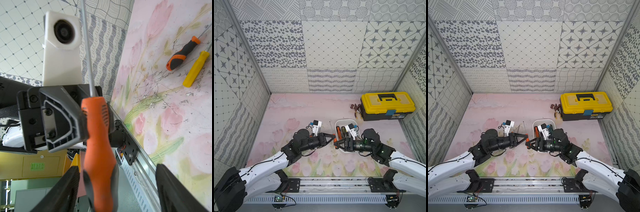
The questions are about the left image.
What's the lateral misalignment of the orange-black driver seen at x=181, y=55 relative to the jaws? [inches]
Something like 5.6 inches to the right.
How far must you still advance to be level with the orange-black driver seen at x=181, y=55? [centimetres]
I'd say 22.0 centimetres.
